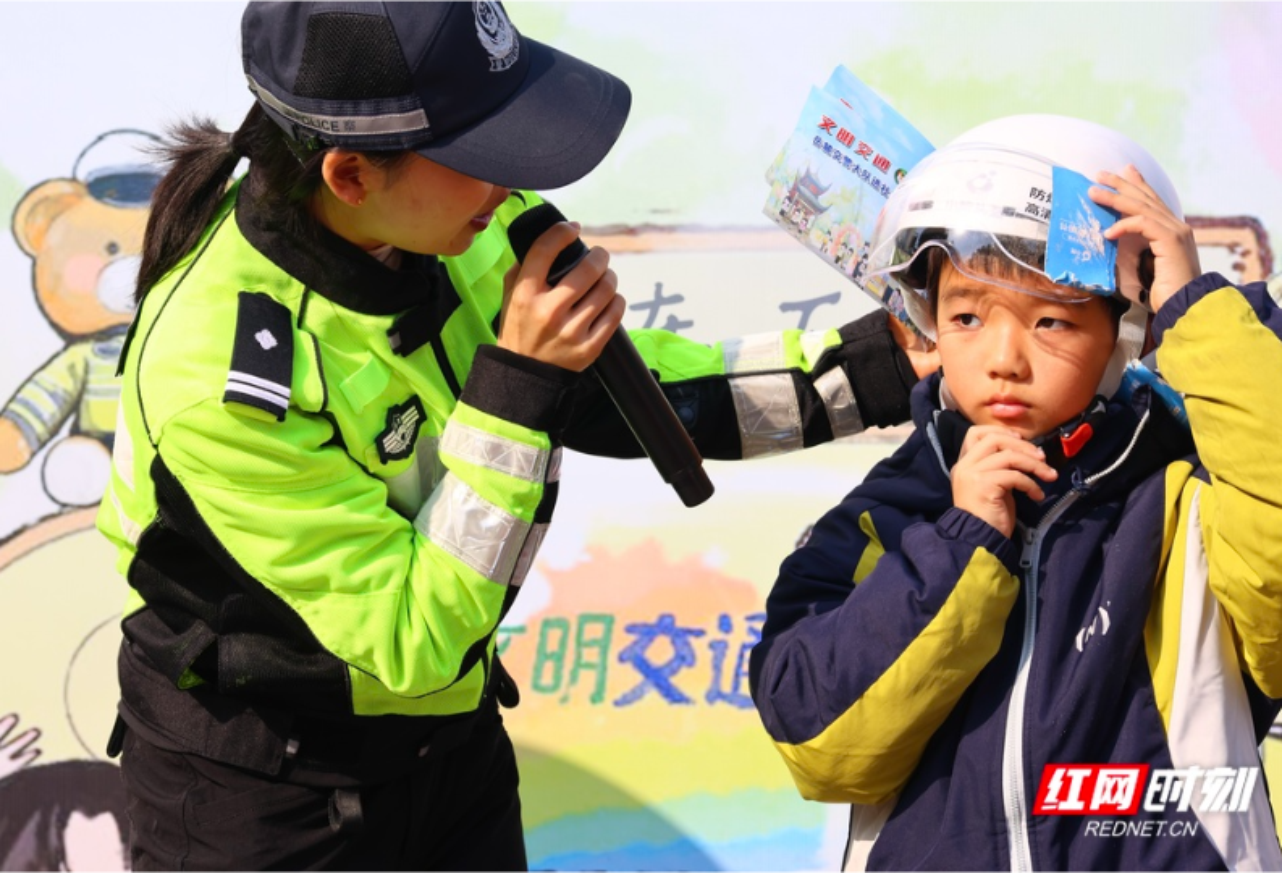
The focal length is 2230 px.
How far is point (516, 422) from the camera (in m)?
1.674
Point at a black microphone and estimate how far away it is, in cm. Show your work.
Pixel: (628, 375)
Edges: (527, 210), (702, 501)
Apparent size = √((702 − 527)² + (501 − 210)²) = 340 px
Actual size ≈ 27.1 cm
Distance = focal length × actual size ÷ apparent size = 2230 × 27.1 ÷ 340 = 177.7 cm
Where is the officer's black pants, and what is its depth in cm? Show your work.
Pixel: (328, 820)
Edges: (131, 817), (519, 813)
Apparent size = √((519 − 131)² + (817 − 813)²) = 388 px
Actual size ≈ 31.4 cm
Distance = focal length × actual size ÷ apparent size = 2230 × 31.4 ÷ 388 = 180.5 cm
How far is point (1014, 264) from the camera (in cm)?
164.2
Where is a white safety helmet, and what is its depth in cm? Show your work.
Pixel: (1011, 215)
Edges: (881, 212), (1182, 215)
Apparent size = √((1182 − 881)² + (215 − 212)²) = 301 px
Actual size ≈ 22.6 cm
Distance = focal length × actual size ÷ apparent size = 2230 × 22.6 ÷ 301 = 167.4 cm
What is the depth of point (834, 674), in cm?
161.8
